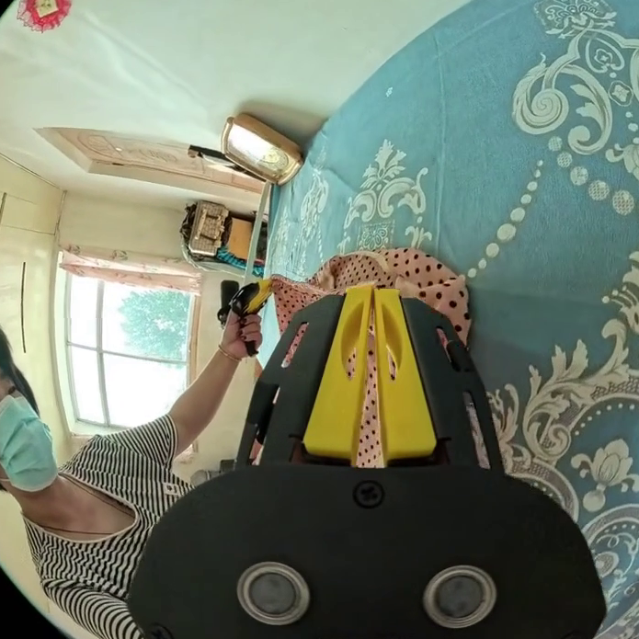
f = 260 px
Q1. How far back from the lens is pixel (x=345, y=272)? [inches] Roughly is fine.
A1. Maybe 22 in.

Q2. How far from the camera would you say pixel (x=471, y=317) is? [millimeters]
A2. 280 mm.

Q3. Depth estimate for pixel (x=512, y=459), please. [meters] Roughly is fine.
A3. 0.20 m or so.

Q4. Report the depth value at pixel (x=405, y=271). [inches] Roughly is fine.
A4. Somewhere near 15 in.

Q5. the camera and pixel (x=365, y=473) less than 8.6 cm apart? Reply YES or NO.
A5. YES.

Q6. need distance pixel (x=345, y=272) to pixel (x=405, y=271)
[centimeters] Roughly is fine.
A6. About 22 cm apart.

